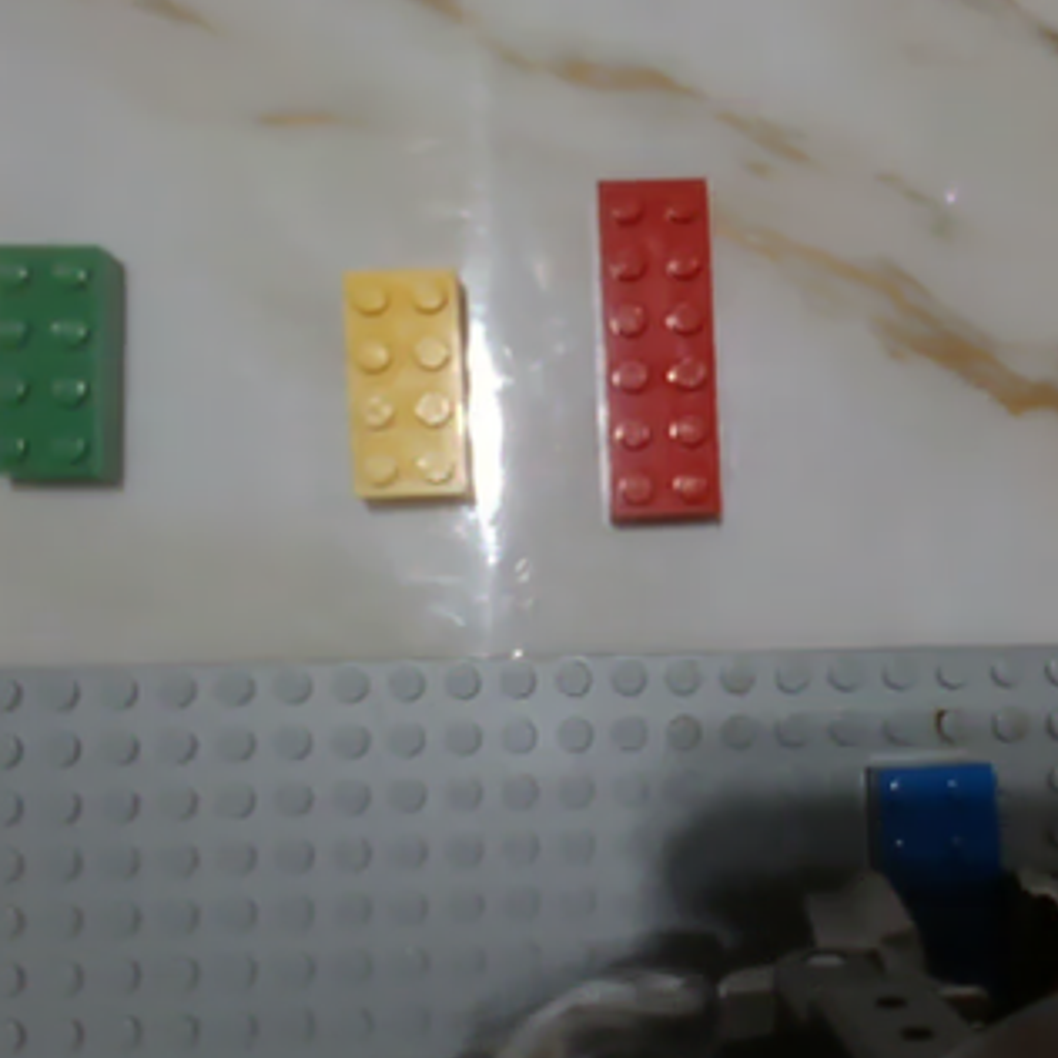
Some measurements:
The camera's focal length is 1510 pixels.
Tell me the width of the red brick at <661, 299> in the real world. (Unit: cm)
Best guess: 1.6 centimetres.
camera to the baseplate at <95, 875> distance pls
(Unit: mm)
The depth is 214 millimetres.
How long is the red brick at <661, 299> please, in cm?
It's 4.8 centimetres long.
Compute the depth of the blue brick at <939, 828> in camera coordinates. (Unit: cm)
Roughly 19.6 centimetres.
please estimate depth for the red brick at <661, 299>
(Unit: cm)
Depth: 21.9 centimetres.
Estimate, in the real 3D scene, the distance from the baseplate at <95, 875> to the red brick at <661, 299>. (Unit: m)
About 0.114 metres apart.
